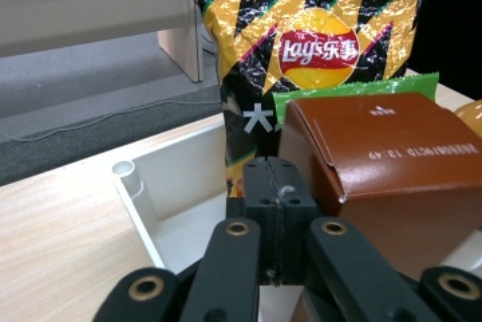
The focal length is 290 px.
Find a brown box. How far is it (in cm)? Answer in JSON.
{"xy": [402, 172], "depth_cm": 8.5}
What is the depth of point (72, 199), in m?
0.296
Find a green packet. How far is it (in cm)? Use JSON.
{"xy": [419, 83], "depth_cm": 20.1}
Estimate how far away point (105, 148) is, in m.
1.290
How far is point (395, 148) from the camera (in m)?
0.079
